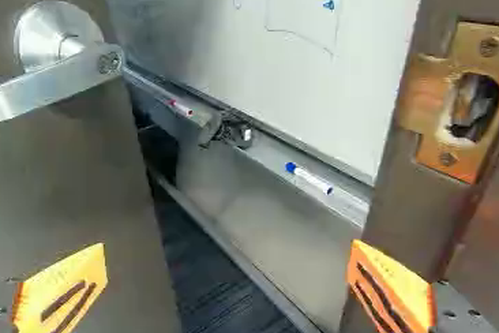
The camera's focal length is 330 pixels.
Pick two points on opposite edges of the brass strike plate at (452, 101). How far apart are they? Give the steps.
True span: about 7.4 cm
Edges: (426, 166), (484, 25)
Span in pixels = sqrt((484 - 426)^2 + (166 - 25)^2) = 152 px
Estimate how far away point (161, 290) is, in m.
0.595
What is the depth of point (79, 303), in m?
0.162
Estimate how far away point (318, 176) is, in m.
0.668
